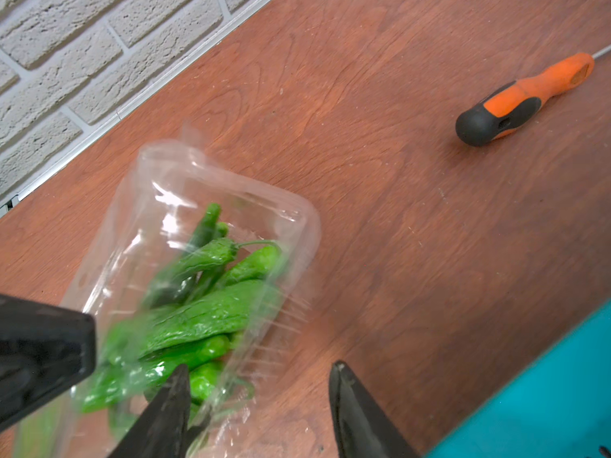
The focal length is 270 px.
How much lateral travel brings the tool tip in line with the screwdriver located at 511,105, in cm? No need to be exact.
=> right: 17
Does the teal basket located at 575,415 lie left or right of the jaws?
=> right
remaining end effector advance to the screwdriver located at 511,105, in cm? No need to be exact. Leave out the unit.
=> 14
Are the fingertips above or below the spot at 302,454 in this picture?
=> Above.
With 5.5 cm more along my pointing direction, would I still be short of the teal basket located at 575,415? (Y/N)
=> N.
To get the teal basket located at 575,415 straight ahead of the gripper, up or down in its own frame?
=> down
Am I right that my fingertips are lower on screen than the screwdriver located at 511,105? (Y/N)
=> Y.
